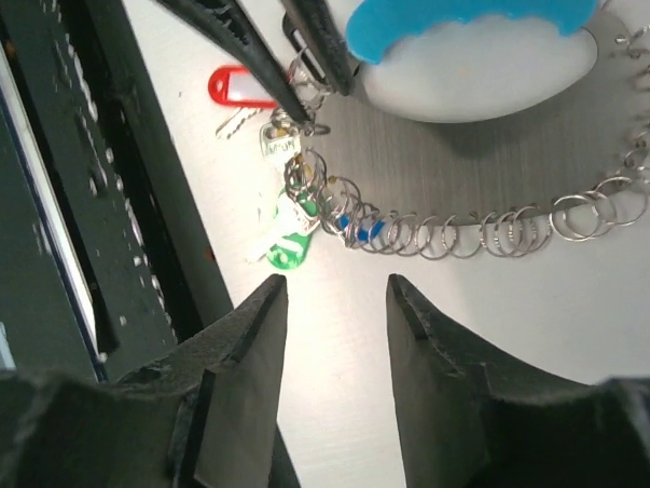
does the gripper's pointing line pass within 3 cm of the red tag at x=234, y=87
nope

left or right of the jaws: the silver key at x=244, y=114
left

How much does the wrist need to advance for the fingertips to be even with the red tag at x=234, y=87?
14 cm

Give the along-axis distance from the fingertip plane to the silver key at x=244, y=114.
13 cm

